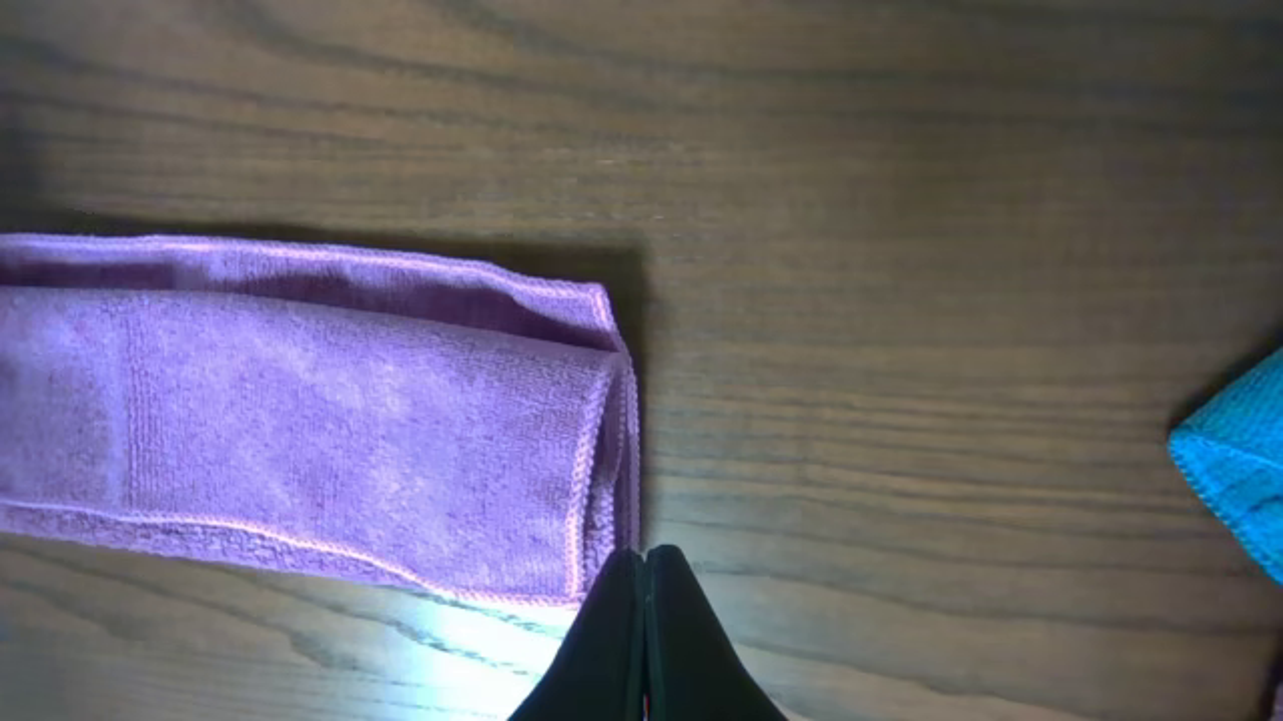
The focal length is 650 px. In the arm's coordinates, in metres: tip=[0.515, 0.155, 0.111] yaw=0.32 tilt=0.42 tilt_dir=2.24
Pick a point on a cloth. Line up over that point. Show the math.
Cloth: pixel (335, 411)
Where the gripper would land: (692, 454)
Gap right in the picture ~ -0.113 m
Gap up in the picture ~ 0.013 m
Picture right, in the arm's axes = (cos(yaw), sin(yaw)) = (cos(0.32), sin(0.32)) = (0.949, 0.315)
Picture up, in the arm's axes = (-sin(yaw), cos(yaw)) = (-0.315, 0.949)
Move = gap right * picture right + gap up * picture up = -0.113 * (0.949, 0.315) + 0.013 * (-0.315, 0.949) = (-0.111, -0.023) m
Target = tip + move = (0.515, 0.155) + (-0.111, -0.023) = (0.404, 0.132) m
Distance to move = sqrt((-0.111)**2 + (-0.023)**2) = 0.113 m
Lined up to begin with (within 0.02 m)? 0.113 >= 0.02, so no
